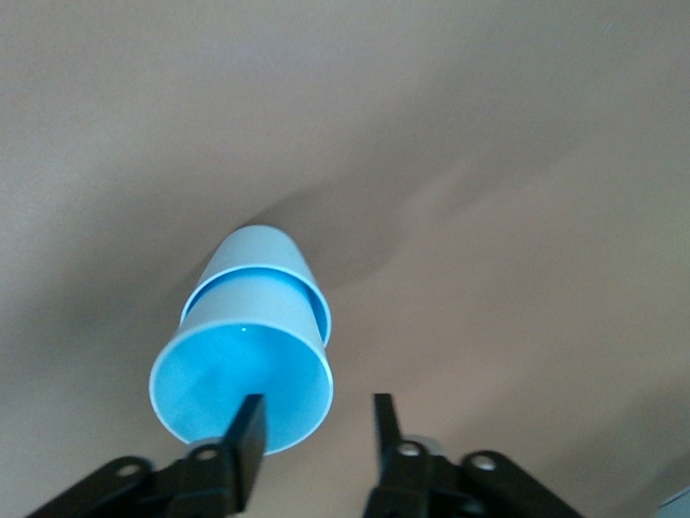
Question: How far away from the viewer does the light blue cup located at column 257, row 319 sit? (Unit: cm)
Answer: 15.8

